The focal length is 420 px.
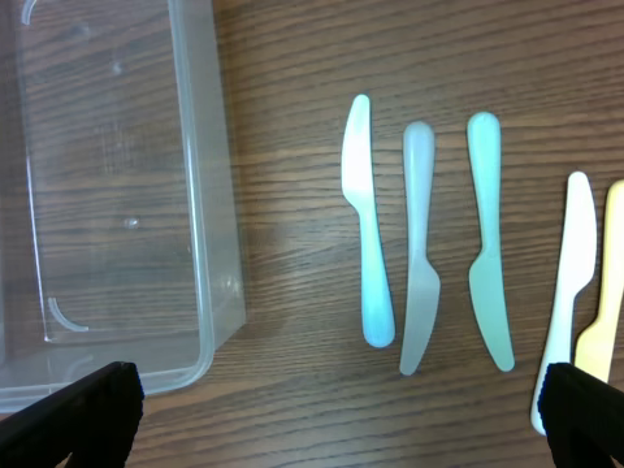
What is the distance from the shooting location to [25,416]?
70 millimetres

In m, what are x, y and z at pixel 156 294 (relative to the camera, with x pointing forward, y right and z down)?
(0.321, -0.115, 0.045)

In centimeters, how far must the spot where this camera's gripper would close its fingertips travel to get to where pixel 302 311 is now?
21.0

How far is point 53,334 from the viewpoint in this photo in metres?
0.333

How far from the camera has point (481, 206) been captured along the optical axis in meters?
0.284

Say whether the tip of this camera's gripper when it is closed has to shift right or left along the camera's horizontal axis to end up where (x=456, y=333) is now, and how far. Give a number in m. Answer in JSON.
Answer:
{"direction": "right", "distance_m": 0.095}

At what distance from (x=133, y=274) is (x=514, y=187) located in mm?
284

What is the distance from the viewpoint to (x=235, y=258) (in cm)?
30.1

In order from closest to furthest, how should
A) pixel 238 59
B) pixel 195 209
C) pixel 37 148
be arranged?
pixel 195 209 < pixel 238 59 < pixel 37 148

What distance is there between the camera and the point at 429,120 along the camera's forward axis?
29.2 cm

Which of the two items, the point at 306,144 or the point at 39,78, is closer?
the point at 306,144

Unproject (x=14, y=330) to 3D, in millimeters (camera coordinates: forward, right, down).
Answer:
(337, -230, 75)

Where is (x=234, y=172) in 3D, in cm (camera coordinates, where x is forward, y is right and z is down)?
(31.4, -5.6, -4.5)

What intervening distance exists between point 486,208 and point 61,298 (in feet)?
1.060

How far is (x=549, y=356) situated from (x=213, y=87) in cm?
29.2

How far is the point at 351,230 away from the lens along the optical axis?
299mm

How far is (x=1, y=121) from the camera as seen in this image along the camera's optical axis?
0.344m

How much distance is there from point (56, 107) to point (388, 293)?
0.959ft

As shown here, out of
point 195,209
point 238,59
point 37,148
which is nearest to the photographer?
point 195,209

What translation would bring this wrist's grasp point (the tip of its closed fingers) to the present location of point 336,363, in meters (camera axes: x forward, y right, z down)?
(0.204, 0.012, 0.057)

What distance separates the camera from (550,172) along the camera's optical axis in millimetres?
279

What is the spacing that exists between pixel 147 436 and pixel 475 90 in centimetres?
34.6

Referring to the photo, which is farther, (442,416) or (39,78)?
(39,78)

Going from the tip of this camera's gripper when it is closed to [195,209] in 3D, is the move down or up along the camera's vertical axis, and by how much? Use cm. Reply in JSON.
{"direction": "up", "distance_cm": 4.7}

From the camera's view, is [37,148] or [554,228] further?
[37,148]

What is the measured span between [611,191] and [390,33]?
187 millimetres

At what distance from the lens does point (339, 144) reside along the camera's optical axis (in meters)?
0.302
